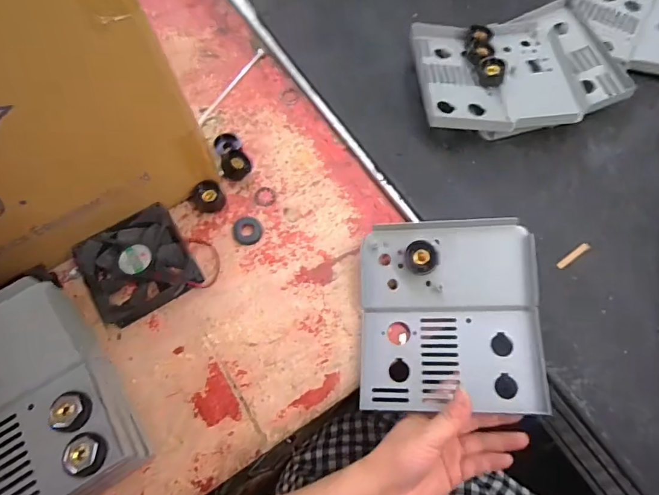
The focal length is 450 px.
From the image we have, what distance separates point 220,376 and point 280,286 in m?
0.10

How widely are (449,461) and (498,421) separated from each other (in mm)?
55

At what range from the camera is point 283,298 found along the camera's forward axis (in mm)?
447

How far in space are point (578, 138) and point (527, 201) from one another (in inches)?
4.25

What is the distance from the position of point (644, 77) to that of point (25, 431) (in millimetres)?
719

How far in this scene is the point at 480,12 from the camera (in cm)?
56.9

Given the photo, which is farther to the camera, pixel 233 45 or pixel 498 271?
pixel 233 45

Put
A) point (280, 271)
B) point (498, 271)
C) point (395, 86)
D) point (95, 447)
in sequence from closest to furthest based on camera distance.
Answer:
point (95, 447) → point (498, 271) → point (280, 271) → point (395, 86)

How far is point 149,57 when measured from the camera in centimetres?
33.3

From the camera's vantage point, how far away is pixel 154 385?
0.43 metres

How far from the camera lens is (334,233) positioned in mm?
471

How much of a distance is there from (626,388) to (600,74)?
341 millimetres

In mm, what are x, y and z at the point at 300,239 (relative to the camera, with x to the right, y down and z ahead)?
(-30, -8, 471)

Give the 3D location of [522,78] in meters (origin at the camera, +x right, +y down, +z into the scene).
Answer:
(0.221, -0.194, 0.503)

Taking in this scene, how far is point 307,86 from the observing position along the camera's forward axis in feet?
1.76

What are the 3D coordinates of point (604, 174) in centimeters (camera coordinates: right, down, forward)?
(29.4, -7.8, 46.4)

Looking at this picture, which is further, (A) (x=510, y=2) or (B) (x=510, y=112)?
(A) (x=510, y=2)

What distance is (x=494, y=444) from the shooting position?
37.8cm

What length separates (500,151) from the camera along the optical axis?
48.3 cm

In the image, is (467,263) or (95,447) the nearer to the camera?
(95,447)

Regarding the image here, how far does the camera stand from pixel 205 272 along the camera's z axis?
460mm

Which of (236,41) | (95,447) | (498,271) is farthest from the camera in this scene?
(236,41)

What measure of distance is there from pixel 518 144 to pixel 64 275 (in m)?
0.50
